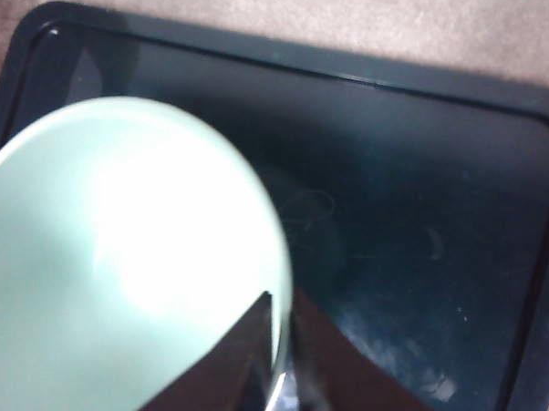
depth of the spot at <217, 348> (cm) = 8.8
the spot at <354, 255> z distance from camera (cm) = 16.1
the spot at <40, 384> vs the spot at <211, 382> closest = spot at <211, 382>
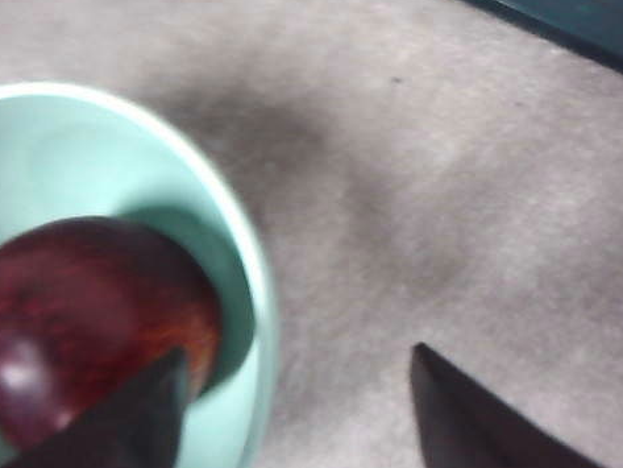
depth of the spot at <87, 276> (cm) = 13.8
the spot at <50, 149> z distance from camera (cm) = 15.5
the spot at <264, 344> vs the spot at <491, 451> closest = spot at <491, 451>
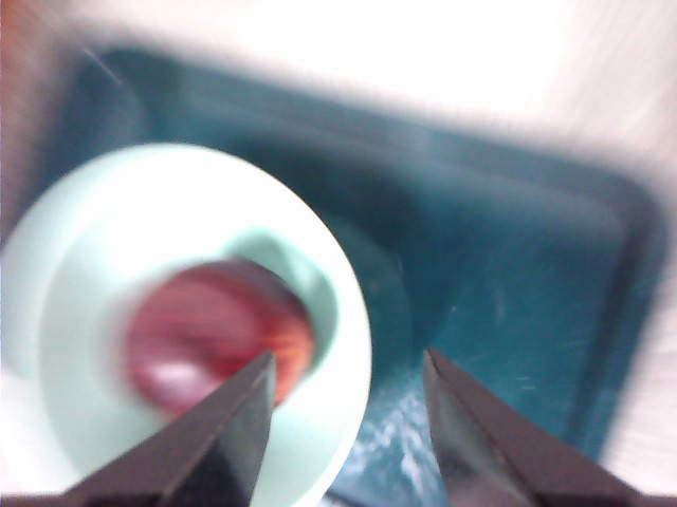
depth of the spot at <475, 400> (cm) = 9.3
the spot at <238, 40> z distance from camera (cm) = 20.6
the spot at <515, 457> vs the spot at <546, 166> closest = spot at <515, 457>
